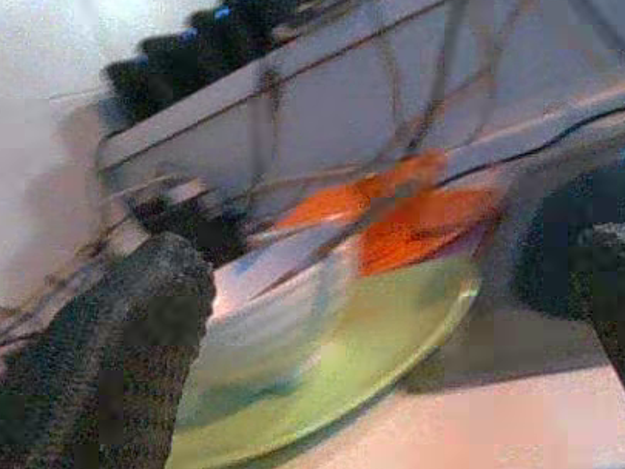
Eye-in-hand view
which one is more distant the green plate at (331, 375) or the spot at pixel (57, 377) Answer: The green plate at (331, 375).
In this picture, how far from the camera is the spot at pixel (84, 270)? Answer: 90.8 cm.
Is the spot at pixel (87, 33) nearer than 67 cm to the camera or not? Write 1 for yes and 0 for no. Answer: 0
